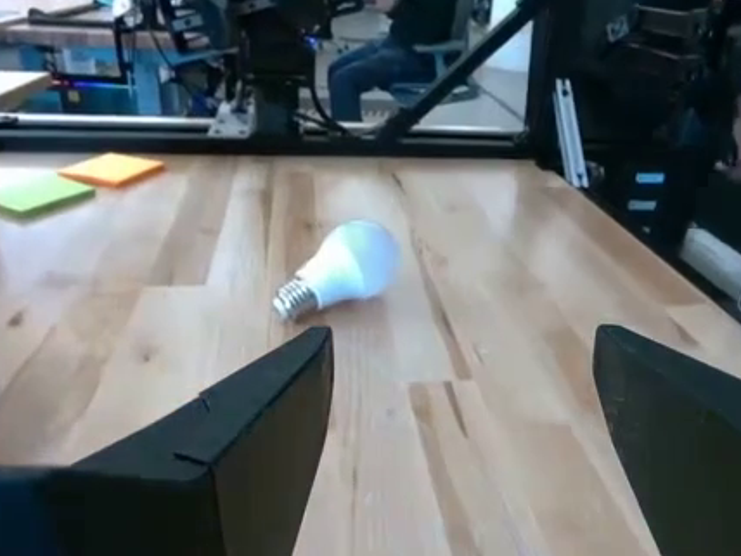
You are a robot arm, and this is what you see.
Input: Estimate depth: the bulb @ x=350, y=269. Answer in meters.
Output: 0.386 meters
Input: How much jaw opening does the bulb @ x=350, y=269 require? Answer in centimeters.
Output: 4.6 centimeters
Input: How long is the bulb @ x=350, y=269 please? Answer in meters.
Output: 0.076 meters
